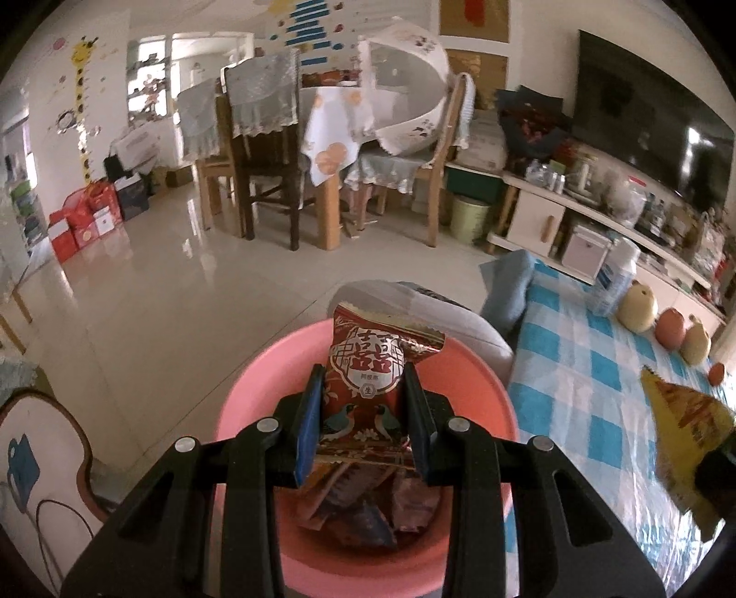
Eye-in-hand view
> Need the closer of the red snack wrapper at pixel <368, 377> and the spot at <175, 352> to the camera.
red snack wrapper at pixel <368, 377>
> Measure how far the grey cushion at pixel <442, 313> and the spot at <363, 232> are from each other. Give it in millimetres.
1259
> What's the depth of the pink basin at pixel <249, 405> in this frame, in millimetres?
196
> Measure how far the pink basin at pixel <249, 405> and the red snack wrapper at pixel <368, 377> are from each other. Give it in millimetres.
141
> How far is the spot at <355, 210> away from the spot at <442, 258>, in millimetres?
575
> Estimate the camera's range to the grey cushion at pixel <442, 313>. Give it in millimetres.
317
> What is the depth value of the spot at <355, 210>, in millimetres?
1561
